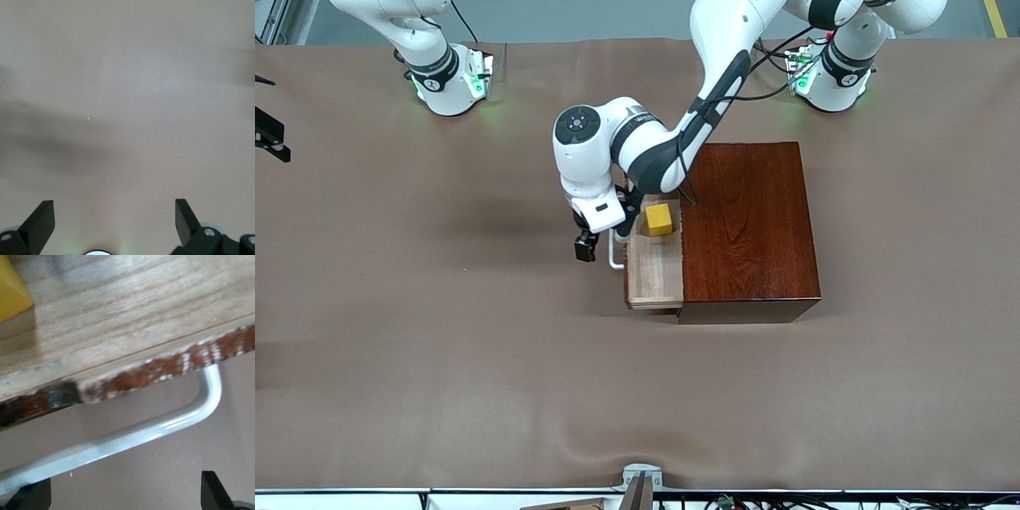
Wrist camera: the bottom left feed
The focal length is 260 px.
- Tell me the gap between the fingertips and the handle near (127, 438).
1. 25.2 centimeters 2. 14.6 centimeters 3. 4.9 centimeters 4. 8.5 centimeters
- 3.
